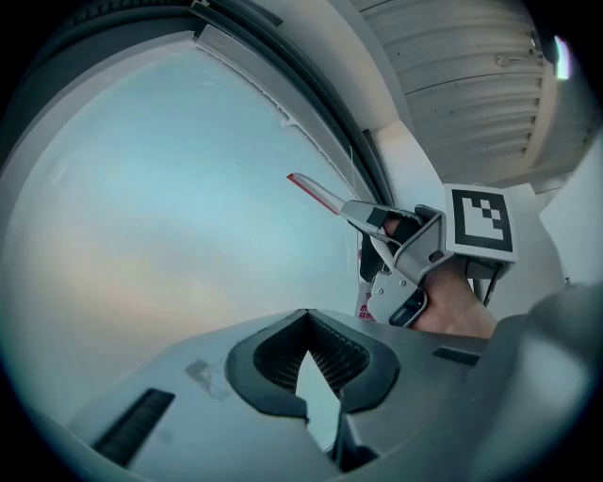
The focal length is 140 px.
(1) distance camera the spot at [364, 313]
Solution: Estimated at 13.6 centimeters.
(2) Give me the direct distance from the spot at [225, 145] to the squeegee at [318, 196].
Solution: 14.8 centimeters
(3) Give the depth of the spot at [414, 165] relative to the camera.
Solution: It's about 58.0 centimeters away.
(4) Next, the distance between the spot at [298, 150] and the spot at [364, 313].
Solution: Somewhere around 29.9 centimeters.
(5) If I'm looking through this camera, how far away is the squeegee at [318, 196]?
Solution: 21.6 centimeters, roughly.
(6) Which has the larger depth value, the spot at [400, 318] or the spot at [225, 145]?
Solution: The spot at [225, 145] is deeper.
